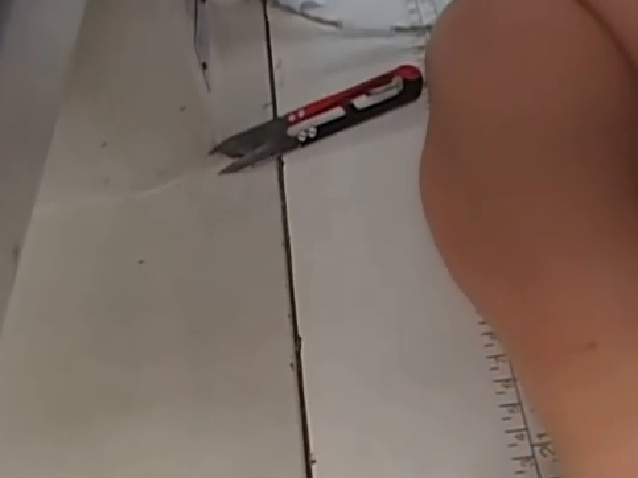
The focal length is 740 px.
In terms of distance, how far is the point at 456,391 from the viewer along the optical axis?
285 millimetres

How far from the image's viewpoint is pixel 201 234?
1.099ft

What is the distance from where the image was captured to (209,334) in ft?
1.016

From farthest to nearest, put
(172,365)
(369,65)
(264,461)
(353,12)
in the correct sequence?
(353,12) > (369,65) > (172,365) > (264,461)

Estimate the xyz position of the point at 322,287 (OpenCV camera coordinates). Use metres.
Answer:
(0.002, 0.020, 0.313)

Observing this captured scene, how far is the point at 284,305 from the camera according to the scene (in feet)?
1.015

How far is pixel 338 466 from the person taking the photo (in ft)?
0.889

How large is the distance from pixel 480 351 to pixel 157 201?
0.160 m

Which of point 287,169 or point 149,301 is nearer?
point 149,301

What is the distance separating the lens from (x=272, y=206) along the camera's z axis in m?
0.339

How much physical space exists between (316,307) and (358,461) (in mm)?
66

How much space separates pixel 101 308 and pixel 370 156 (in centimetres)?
14.0

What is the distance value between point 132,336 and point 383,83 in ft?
0.550

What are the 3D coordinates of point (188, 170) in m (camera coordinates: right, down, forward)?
(-0.062, -0.032, 0.350)

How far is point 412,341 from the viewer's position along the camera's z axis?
29.7 cm

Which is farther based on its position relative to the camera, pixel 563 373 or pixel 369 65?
pixel 369 65

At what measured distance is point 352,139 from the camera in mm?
357

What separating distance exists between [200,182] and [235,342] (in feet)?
0.275

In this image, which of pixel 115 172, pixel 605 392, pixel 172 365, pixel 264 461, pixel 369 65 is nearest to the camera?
pixel 605 392

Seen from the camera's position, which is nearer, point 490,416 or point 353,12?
point 490,416

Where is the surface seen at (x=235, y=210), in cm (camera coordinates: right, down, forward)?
(-3.8, -1.3, 34.0)

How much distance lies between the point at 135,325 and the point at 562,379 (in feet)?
0.579

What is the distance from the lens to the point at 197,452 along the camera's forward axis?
0.920ft
